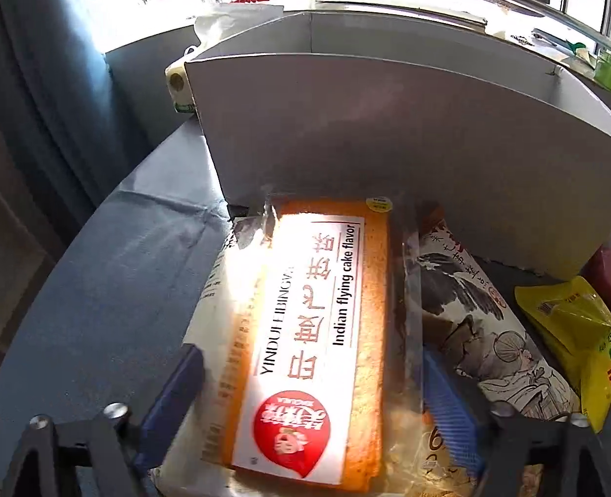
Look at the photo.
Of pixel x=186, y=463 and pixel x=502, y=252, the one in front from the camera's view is pixel x=186, y=463.
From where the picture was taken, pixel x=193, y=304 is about 17.8 cm away.
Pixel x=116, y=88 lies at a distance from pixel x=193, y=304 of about 52.1 cm.
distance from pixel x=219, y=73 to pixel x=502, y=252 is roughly 21.1 cm
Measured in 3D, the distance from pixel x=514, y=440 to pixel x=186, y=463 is 10.5 cm.
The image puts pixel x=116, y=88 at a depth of 43.7 cm.
